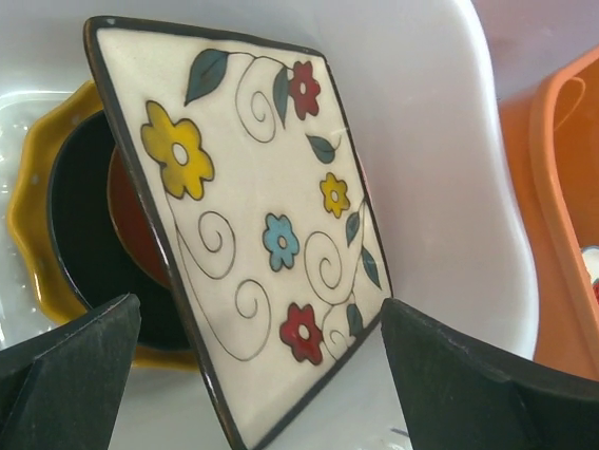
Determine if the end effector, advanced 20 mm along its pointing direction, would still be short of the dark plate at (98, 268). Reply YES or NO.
YES
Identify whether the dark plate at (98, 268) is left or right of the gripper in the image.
left
